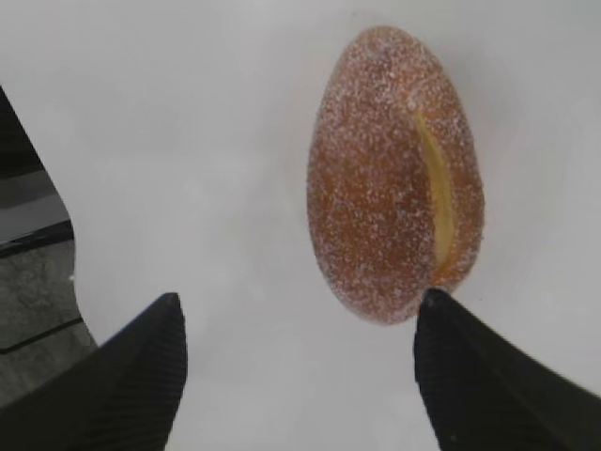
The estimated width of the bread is 57 millimeters.
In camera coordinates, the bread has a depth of 146 millimeters.
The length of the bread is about 109 millimeters.
